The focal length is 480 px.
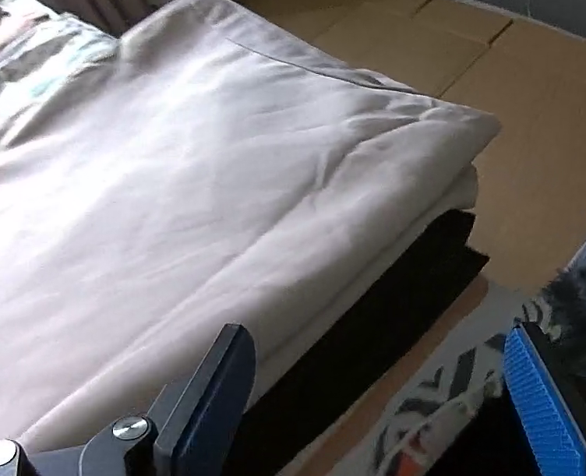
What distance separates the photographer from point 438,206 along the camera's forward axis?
0.777 ft

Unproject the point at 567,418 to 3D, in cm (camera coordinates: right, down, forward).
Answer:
(4.7, 3.3, 7.1)

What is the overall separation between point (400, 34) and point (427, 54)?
111 millimetres

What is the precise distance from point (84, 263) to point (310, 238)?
124mm

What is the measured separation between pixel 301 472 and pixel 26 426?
16.8cm

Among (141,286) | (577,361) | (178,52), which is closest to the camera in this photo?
(141,286)

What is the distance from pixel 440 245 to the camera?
26.4 cm

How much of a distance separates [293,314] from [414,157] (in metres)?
0.098

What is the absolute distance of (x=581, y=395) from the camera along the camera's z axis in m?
0.077

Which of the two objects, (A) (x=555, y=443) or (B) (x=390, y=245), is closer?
(A) (x=555, y=443)

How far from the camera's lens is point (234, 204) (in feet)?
0.791

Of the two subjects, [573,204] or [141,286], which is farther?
[573,204]

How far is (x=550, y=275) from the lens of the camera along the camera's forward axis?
0.657m

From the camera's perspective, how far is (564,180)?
2.379ft

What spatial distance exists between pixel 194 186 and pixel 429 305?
15.3 centimetres

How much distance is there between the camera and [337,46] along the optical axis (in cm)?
114.6

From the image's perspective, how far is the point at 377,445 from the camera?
0.299m

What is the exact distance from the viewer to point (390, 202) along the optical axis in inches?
8.66

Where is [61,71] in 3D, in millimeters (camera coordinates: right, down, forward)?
(-384, -258, 683)

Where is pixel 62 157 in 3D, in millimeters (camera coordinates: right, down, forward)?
(-177, -57, 332)

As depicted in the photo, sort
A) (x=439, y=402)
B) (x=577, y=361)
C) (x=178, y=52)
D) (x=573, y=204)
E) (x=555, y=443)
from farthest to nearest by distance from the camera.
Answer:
(x=573, y=204) → (x=577, y=361) → (x=178, y=52) → (x=439, y=402) → (x=555, y=443)

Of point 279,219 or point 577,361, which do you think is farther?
point 577,361

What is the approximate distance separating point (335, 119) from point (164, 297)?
134 millimetres
